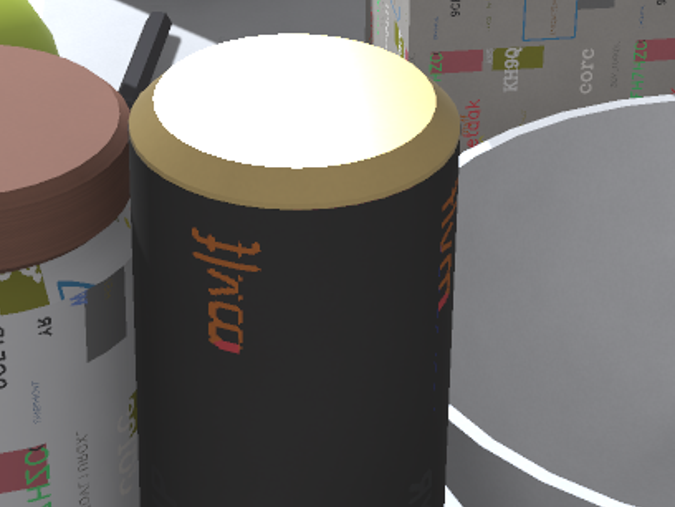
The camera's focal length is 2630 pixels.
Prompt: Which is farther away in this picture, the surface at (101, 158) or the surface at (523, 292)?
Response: the surface at (523, 292)

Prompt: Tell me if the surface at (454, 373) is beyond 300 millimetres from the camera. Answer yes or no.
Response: yes

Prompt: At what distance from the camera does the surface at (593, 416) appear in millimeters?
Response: around 563 millimetres

